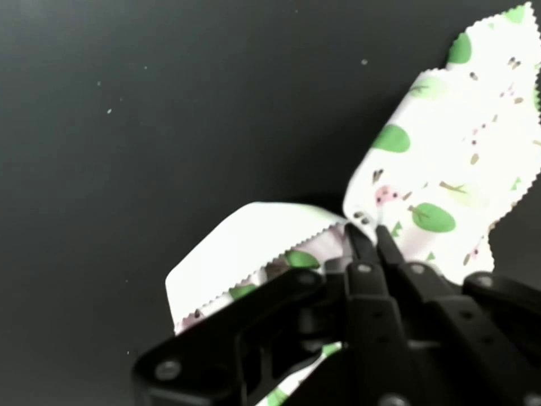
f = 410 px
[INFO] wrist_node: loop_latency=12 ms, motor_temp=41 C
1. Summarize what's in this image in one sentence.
A black gripper is over a dark surface, pinching a white cloth printed with green trees and small pink animal faces.
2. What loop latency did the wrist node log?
12 ms
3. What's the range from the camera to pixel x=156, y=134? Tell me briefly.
Pixel x=156, y=134 is at a depth of 20.7 cm.
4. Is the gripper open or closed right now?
Closed, pinching something
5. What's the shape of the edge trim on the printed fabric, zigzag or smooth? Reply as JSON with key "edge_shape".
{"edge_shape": "zigzag"}
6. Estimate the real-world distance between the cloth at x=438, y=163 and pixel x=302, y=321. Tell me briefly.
The vector from the cloth at x=438, y=163 to pixel x=302, y=321 has a length of 9.5 cm.
